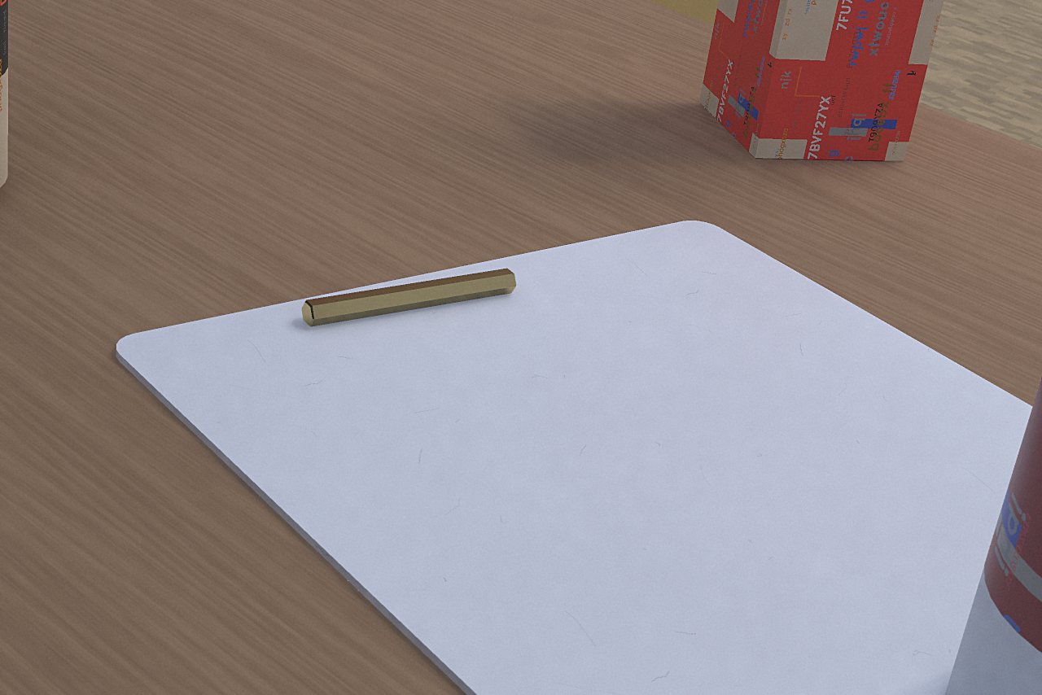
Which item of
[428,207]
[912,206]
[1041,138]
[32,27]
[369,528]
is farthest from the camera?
[1041,138]

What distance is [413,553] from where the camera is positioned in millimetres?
464

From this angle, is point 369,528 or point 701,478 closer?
point 369,528

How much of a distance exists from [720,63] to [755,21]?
0.04m

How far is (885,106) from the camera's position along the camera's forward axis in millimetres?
771

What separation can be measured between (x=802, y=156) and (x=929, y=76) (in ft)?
11.08

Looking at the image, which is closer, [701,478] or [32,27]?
[701,478]

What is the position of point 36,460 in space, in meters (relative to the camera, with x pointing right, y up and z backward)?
(-0.132, -0.031, -0.484)

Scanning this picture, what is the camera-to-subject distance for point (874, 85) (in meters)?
0.77

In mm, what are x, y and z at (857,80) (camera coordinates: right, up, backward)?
(144, 114, -761)

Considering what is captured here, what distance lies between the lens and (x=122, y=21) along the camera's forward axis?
81.6 centimetres

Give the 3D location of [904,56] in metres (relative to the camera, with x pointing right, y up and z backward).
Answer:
(0.165, 0.125, -0.762)

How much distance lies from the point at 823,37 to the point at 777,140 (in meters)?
0.05

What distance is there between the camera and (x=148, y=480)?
48.2 centimetres

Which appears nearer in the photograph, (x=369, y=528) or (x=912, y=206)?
(x=369, y=528)

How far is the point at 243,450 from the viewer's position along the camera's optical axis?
497 millimetres

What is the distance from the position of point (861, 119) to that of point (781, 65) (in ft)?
0.16

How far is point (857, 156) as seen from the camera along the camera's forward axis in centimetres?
78.0

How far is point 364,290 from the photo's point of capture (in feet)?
1.90

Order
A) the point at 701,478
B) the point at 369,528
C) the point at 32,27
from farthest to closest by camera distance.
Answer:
the point at 32,27, the point at 701,478, the point at 369,528

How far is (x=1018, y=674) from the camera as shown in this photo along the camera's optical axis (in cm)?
39.9

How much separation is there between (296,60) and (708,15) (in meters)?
0.95

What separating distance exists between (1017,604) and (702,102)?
0.46 meters
